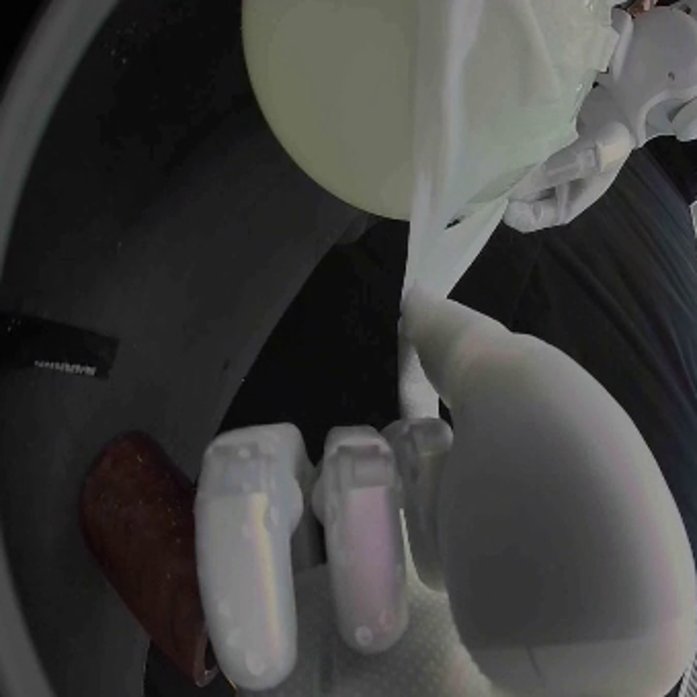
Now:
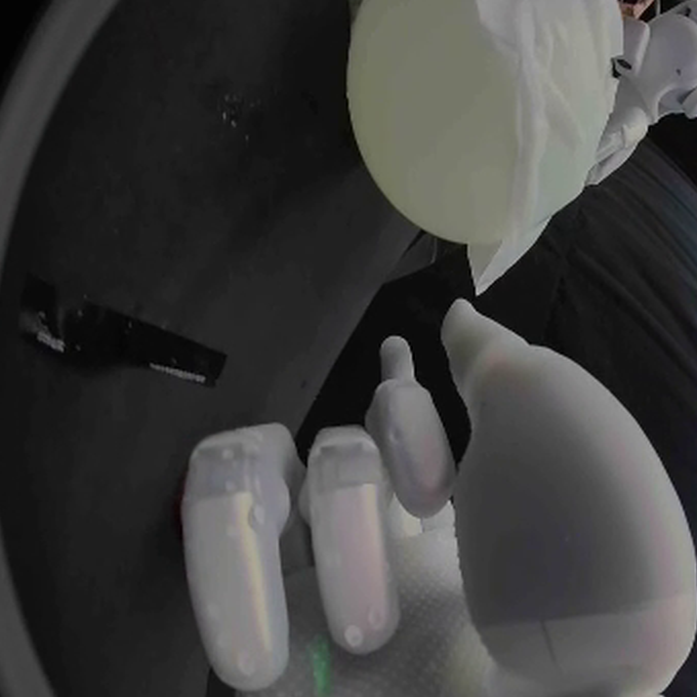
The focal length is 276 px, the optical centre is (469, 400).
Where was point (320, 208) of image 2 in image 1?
[245, 172]
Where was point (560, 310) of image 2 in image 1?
[528, 296]
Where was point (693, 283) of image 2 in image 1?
[667, 285]
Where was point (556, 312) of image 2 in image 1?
[523, 298]
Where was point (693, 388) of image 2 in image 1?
[659, 389]
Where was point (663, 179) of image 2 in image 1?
[647, 178]
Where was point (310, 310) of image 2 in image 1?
[237, 287]
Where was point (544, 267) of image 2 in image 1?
[515, 250]
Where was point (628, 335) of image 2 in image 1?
[596, 329]
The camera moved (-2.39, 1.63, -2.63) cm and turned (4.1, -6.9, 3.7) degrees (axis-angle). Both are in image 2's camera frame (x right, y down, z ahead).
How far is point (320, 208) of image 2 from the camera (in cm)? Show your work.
In image 1: (245, 172)
Lens distortion: too large to triangulate
Estimated depth ≈ 17.0 cm
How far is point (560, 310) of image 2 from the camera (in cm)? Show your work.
In image 1: (528, 296)
Lens distortion: too large to triangulate
Estimated depth ≈ 77.7 cm
